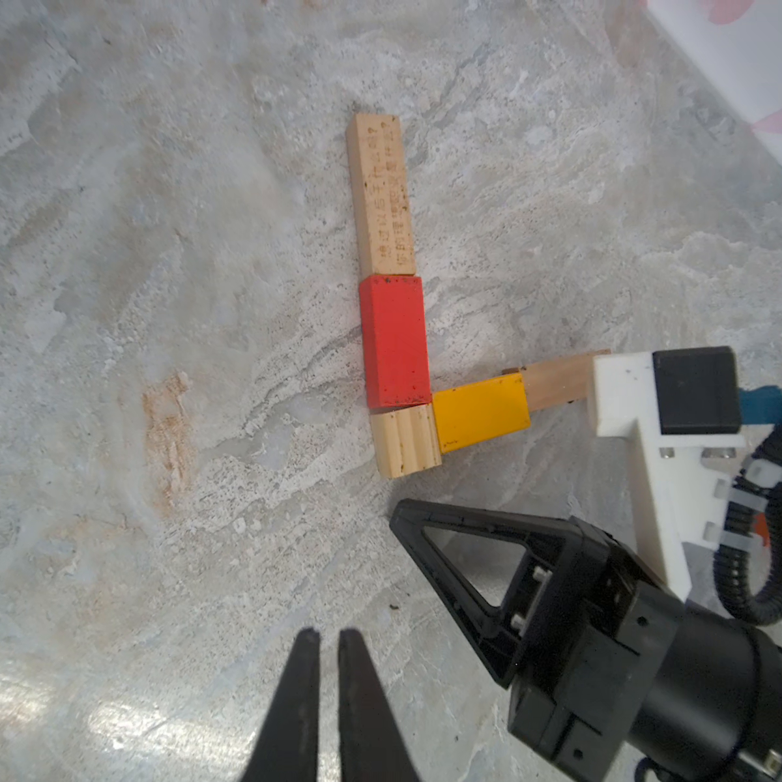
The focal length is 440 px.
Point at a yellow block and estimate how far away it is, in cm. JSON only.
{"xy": [481, 411], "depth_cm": 23.0}
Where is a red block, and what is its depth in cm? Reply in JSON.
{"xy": [394, 324], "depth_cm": 21.2}
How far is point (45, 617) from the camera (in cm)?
16.8
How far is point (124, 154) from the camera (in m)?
0.187
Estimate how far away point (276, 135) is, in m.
0.212
